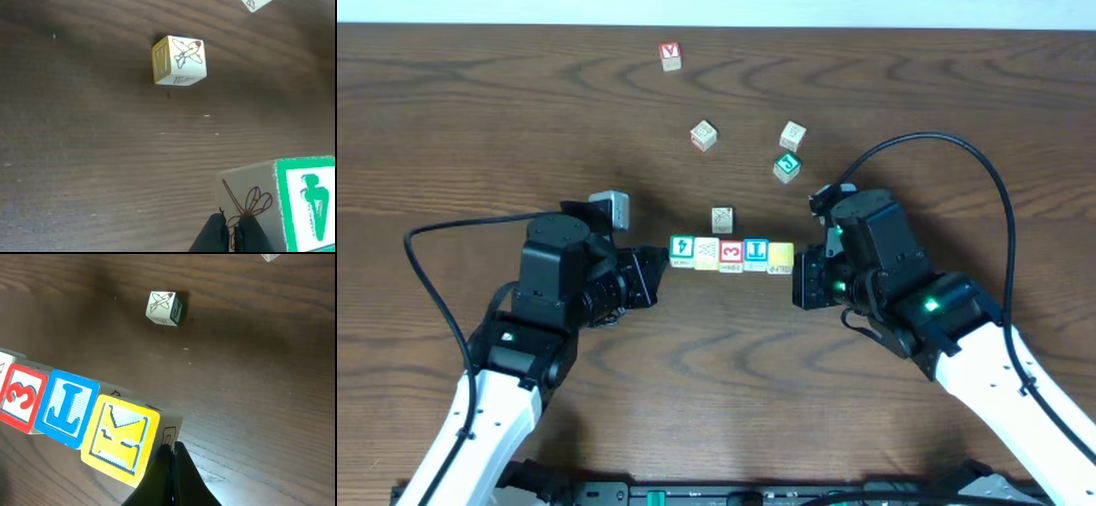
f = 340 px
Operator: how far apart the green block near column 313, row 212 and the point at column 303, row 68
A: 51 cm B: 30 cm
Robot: B: 30 cm
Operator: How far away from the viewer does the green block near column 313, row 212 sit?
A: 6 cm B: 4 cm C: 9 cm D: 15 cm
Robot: C: 9 cm
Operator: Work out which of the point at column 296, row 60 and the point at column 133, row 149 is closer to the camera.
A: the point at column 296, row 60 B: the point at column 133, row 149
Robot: B: the point at column 133, row 149
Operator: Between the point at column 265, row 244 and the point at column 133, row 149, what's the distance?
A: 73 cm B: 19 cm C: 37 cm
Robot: B: 19 cm
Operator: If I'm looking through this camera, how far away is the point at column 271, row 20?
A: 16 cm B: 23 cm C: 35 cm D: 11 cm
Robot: C: 35 cm
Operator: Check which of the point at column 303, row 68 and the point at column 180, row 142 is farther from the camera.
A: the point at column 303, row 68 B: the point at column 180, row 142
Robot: A: the point at column 303, row 68
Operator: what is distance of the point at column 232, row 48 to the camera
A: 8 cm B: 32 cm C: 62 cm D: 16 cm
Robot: B: 32 cm
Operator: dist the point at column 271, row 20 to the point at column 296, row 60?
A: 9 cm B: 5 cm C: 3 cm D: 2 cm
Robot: B: 5 cm
